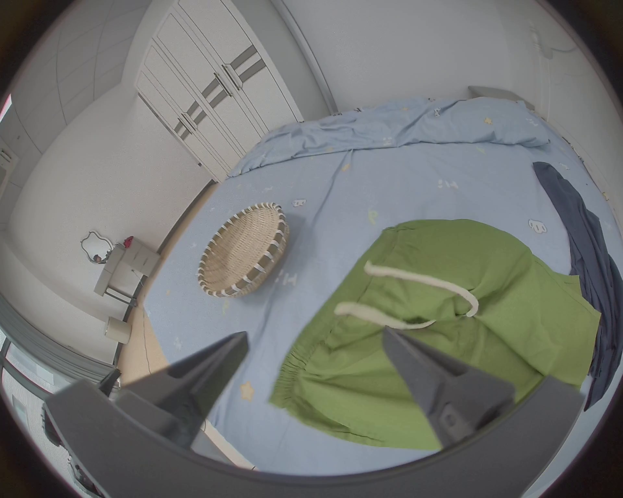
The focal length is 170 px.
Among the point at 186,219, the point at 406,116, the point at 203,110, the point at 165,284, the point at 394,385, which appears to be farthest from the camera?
the point at 186,219

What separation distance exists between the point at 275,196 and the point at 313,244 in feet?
0.99

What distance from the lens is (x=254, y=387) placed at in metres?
0.25

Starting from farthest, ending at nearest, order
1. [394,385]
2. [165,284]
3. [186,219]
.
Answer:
[186,219], [165,284], [394,385]

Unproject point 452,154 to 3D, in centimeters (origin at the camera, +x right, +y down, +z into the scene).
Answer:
(40.4, -27.2, 35.0)

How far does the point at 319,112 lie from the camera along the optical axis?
1.15 meters

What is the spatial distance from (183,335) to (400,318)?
0.56 metres

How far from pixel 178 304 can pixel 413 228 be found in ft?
2.39

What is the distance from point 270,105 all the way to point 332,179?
101.5 centimetres

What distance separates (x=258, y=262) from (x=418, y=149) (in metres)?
0.55

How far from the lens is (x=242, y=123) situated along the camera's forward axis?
1.14 meters

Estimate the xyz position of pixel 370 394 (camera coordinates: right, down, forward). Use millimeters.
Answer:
(75, 180, 163)

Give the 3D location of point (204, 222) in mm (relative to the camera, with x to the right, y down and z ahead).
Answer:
(-545, -137, 768)

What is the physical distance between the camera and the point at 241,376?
0.876 ft

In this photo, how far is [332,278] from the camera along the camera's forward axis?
12.33 inches

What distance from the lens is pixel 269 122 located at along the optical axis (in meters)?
1.10

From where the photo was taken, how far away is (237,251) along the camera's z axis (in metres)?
0.48

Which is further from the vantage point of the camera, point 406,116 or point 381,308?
point 406,116

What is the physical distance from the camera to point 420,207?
1.025ft

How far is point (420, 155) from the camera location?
0.40 metres

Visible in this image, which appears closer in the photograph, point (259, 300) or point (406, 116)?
point (259, 300)

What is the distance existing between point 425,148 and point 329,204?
1.169ft
